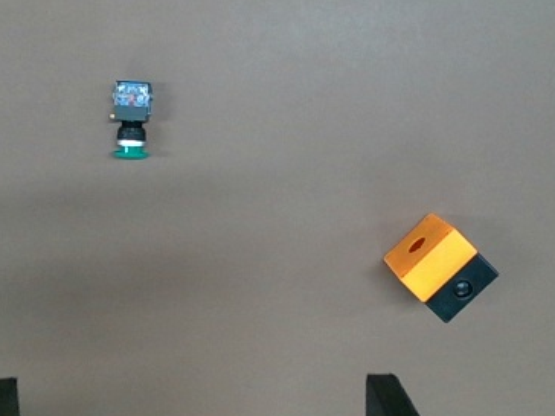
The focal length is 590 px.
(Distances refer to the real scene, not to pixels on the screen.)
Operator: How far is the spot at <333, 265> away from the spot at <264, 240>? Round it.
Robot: 0.08 m
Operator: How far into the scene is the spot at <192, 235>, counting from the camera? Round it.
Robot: 0.64 m
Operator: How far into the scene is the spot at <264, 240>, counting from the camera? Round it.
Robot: 0.64 m
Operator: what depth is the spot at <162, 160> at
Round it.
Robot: 0.62 m
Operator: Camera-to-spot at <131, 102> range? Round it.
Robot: 0.58 m
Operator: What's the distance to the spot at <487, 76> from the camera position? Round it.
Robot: 0.62 m
